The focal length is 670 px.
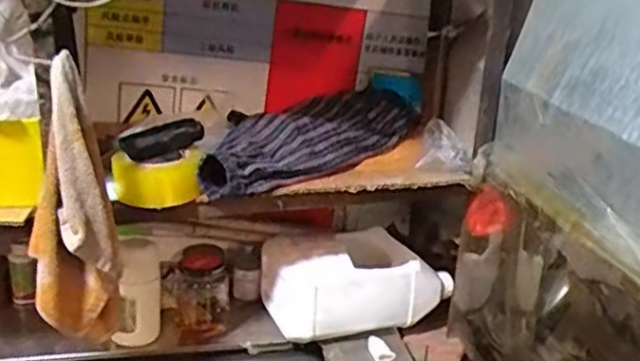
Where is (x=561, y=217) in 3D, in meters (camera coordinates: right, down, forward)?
(0.292, 0.044, 0.805)

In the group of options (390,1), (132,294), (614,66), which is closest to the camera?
(614,66)

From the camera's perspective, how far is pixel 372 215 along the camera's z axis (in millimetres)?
1221

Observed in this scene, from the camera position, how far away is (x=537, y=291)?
0.913 metres

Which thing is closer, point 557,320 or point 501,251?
point 557,320

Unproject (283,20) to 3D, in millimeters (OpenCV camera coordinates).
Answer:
(-61, -268, 1115)

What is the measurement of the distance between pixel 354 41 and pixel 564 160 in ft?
1.575

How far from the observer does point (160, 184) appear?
2.778 ft

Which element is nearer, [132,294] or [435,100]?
[132,294]

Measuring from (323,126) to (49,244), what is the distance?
0.439 metres

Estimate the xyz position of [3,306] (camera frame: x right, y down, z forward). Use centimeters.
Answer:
(-50.1, 19.9, 105.2)

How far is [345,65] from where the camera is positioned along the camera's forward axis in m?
1.179

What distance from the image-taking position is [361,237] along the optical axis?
117.8cm

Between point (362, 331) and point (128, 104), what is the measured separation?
0.538m

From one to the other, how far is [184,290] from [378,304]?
12.03 inches

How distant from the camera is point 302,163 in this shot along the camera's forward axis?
962 mm

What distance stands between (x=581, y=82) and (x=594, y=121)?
0.065m

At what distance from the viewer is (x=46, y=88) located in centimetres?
75.5

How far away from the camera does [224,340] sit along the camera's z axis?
1.039 meters

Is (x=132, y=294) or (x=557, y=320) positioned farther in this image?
(x=132, y=294)

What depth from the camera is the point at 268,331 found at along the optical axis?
1074 millimetres

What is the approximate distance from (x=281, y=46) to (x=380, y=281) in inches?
16.88

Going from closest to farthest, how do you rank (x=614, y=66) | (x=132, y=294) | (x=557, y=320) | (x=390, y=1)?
1. (x=614, y=66)
2. (x=557, y=320)
3. (x=132, y=294)
4. (x=390, y=1)
